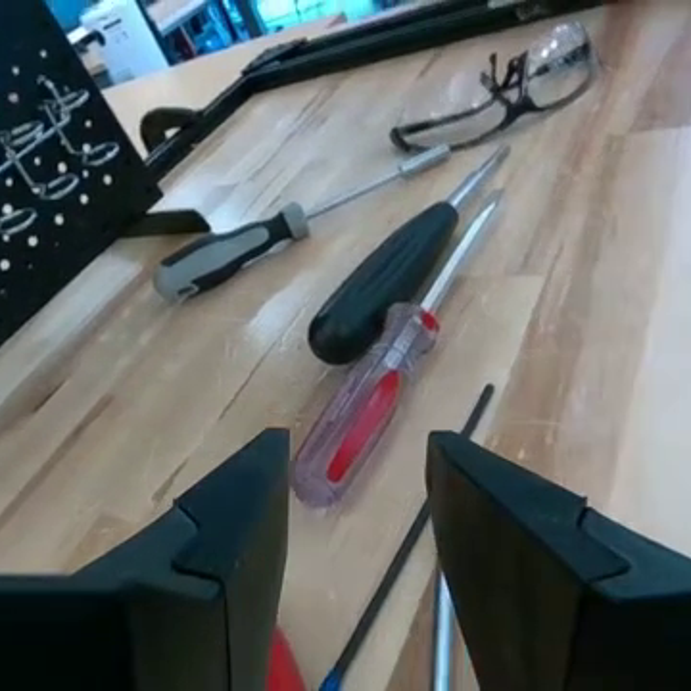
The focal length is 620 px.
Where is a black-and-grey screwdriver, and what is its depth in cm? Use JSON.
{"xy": [221, 252], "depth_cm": 38.6}
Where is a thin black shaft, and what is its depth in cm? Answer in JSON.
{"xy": [344, 661], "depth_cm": 18.6}
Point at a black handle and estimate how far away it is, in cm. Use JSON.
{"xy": [382, 285], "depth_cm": 28.6}
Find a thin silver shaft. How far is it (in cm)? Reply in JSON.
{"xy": [480, 221], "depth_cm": 33.4}
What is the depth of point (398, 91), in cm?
53.6
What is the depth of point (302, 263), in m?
0.378
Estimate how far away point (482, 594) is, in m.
0.080
